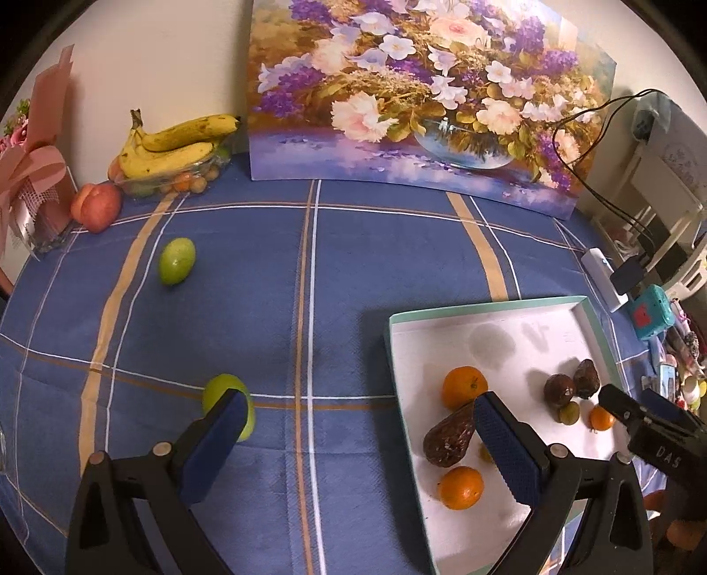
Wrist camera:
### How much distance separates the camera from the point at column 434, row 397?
0.209m

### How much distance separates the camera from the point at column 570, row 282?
0.312m

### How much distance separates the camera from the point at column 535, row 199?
0.374m

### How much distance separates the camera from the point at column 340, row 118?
0.282m

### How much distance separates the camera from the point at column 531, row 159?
0.320m

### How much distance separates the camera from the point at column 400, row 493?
0.169m

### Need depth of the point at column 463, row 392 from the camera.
0.185m

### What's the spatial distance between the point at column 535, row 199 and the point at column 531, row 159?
0.079m

